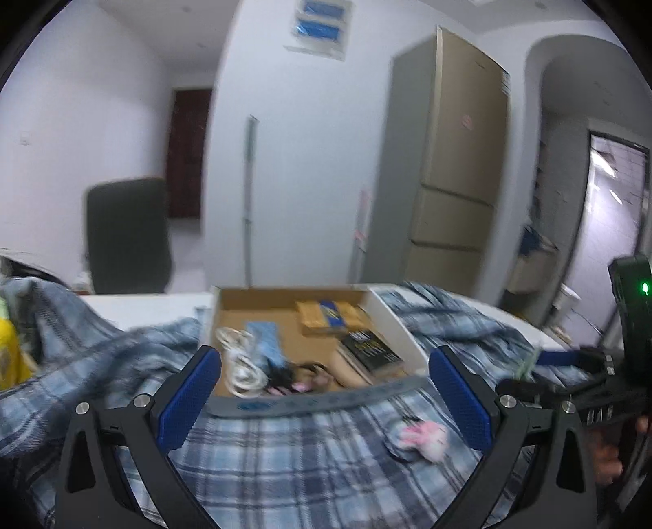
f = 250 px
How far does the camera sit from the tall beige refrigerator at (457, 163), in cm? 91.1
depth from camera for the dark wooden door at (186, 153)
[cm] 304.0
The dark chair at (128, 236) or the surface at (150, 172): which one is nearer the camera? dark chair at (128, 236)
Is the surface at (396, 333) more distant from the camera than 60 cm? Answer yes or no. no
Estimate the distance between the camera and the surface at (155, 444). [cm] 4.3
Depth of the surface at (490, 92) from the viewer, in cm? 77.5
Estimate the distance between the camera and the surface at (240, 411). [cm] 19.4
